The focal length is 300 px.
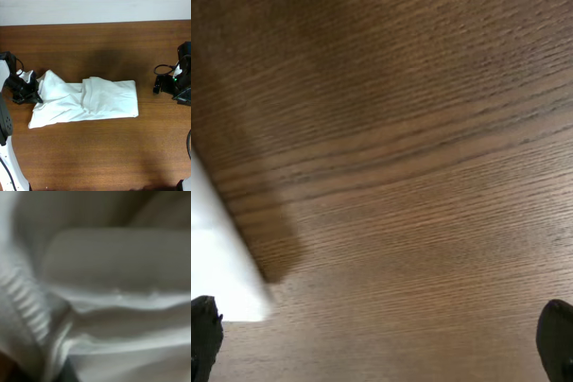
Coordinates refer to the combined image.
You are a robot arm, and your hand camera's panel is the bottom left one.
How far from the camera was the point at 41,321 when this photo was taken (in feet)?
0.300

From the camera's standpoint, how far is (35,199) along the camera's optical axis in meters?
0.082

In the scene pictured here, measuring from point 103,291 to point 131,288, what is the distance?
0.010 m

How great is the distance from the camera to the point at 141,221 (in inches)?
4.28

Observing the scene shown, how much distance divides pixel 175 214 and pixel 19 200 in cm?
5.9

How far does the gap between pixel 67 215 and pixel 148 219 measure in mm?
33

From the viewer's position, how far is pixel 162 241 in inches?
4.26

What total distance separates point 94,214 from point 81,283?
2.4 cm

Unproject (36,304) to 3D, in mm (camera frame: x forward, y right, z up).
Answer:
(91, -18, -6)

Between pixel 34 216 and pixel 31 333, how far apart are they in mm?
36

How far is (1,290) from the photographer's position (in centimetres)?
8.3

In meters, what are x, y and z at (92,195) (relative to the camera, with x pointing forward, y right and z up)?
(0.094, -0.001, 0.029)

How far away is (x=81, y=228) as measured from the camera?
0.321 ft

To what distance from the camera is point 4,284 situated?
8.3cm

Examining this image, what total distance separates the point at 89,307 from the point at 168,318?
0.134 ft

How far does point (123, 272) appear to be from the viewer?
0.331ft

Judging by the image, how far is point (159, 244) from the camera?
108 millimetres

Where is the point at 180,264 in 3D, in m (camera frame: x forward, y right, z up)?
(0.111, 0.030, 0.008)
